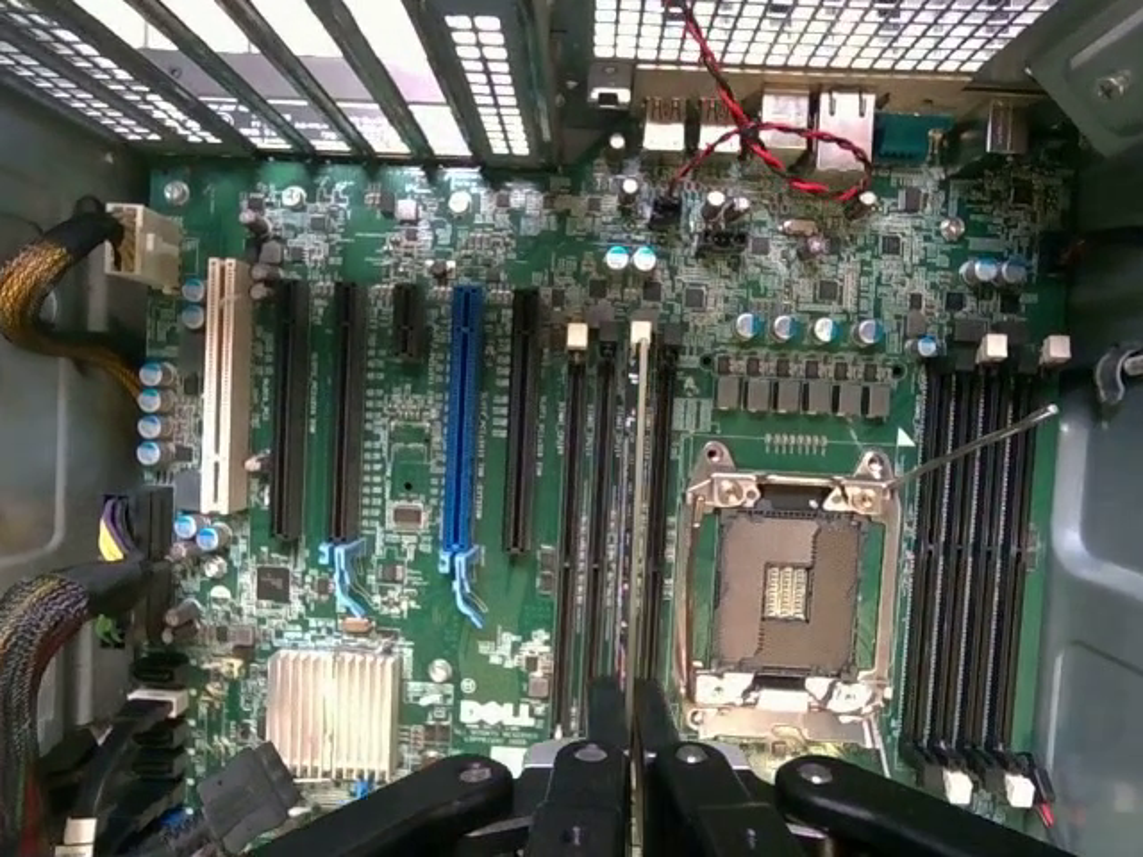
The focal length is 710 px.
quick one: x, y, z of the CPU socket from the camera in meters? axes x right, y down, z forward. (0.076, 0.054, 0.247)
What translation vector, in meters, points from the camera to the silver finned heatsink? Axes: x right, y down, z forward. (-0.083, 0.097, 0.246)
